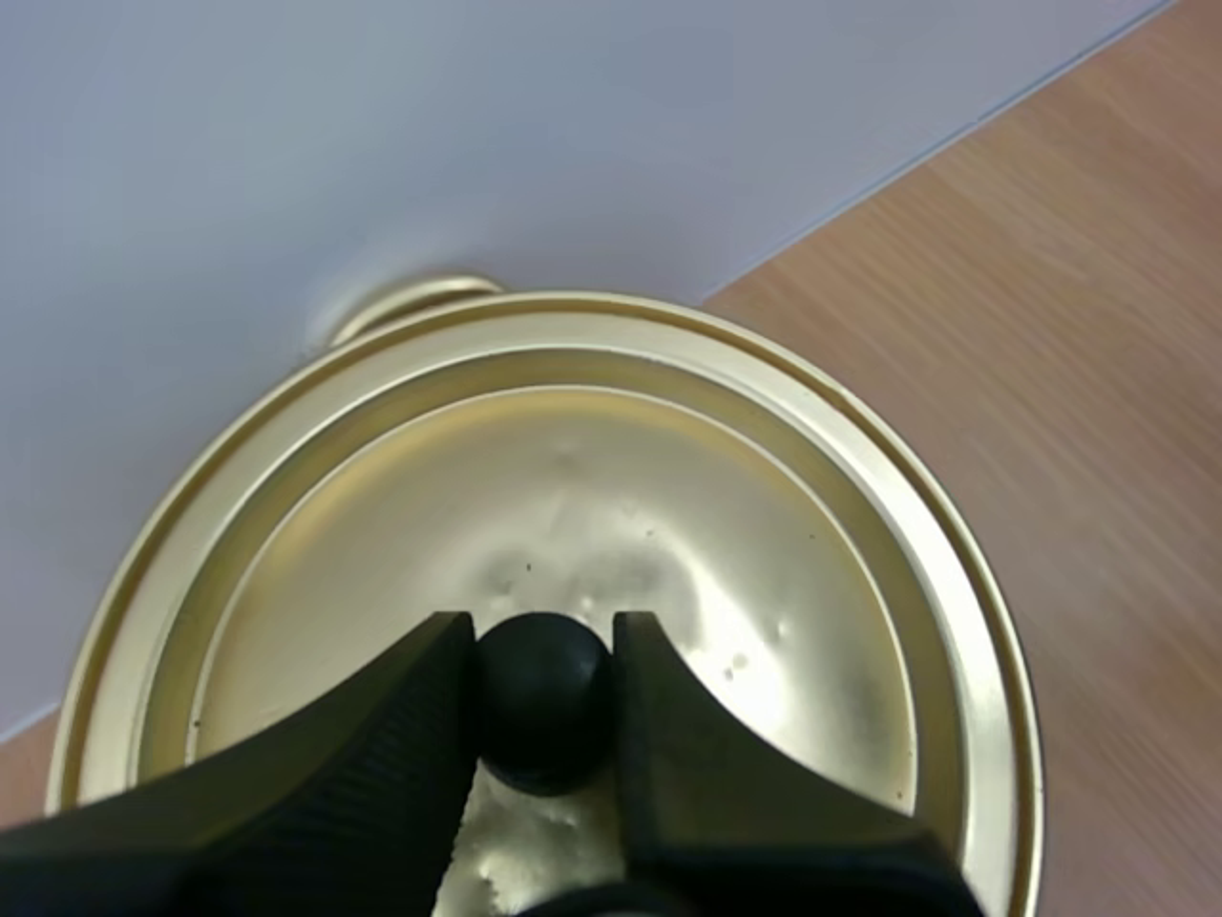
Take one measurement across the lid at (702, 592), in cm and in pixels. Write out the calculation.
Physical span ~ 16.8 cm
Opposite edges: (143, 530), (1010, 627)
Span in the image = sqrt((1010 - 143)**2 + (627 - 530)**2) = 872 px
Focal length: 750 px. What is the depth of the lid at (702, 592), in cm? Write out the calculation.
Distance from the camera = focal length * physical span / span in the image = 750 * 16.8 / 872 = 14.4 cm
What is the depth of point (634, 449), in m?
0.154
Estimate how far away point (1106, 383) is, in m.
0.260
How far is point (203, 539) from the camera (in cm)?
13.8
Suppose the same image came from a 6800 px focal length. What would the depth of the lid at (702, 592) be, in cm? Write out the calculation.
Distance from the camera = focal length * physical span / span in the image = 6800 * 16.8 / 872 = 131.0 cm
